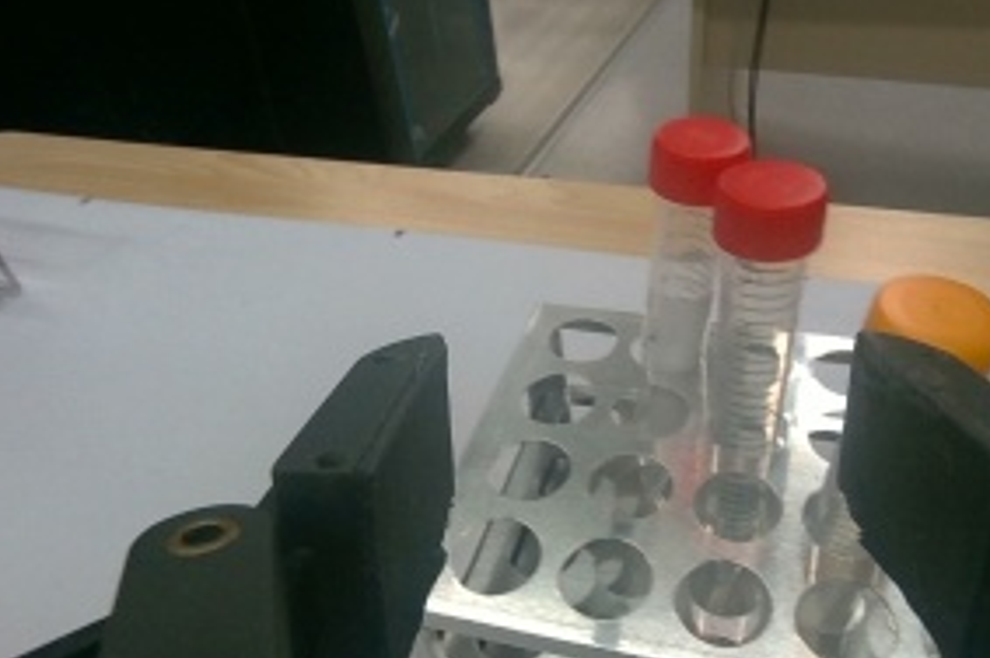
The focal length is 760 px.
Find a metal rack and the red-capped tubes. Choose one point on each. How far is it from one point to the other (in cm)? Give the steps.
Metal rack: pixel (624, 586), depth: about 15.1 cm
Red-capped tubes: pixel (736, 176), depth: about 14.2 cm
Gap in the image plane: about 8.1 cm
Depth gap = 15.1 - 14.2 = 0.9 cm
Total distance = sqrt(gap in the image plane^2 + depth gap^2) = sqrt(8.1^2 + 0.9^2) = 8.1 cm
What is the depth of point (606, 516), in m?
0.162
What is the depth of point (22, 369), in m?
0.325
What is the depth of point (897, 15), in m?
1.237
